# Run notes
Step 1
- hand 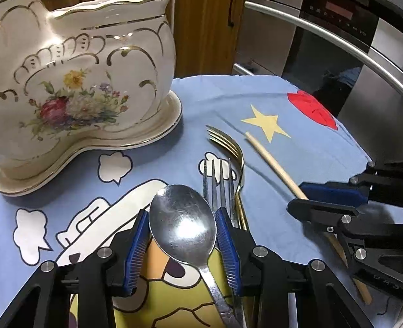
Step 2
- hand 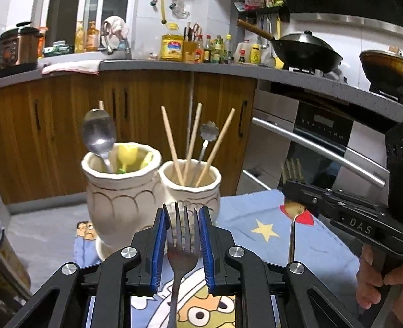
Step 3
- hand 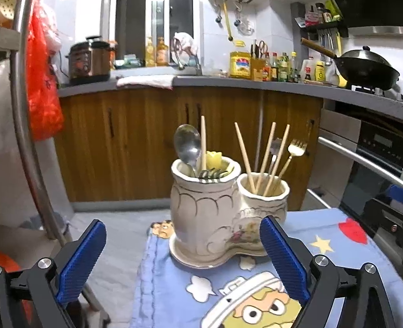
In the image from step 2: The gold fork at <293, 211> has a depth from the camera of 19 centimetres.
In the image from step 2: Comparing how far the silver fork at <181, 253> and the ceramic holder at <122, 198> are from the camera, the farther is the ceramic holder.
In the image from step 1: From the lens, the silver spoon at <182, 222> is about 11 centimetres away.
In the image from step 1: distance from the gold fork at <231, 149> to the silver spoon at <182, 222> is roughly 8 centimetres
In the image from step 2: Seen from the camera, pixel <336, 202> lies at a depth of 14 centimetres.
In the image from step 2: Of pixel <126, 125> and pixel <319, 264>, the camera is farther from pixel <126, 125>.
